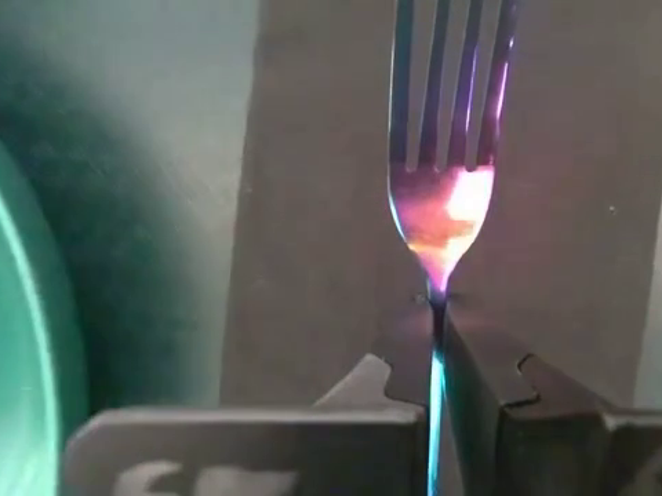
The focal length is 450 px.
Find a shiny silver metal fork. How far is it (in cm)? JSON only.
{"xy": [455, 33], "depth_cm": 9.9}
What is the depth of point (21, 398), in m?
0.141
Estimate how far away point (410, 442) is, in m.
0.034
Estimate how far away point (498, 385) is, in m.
0.065
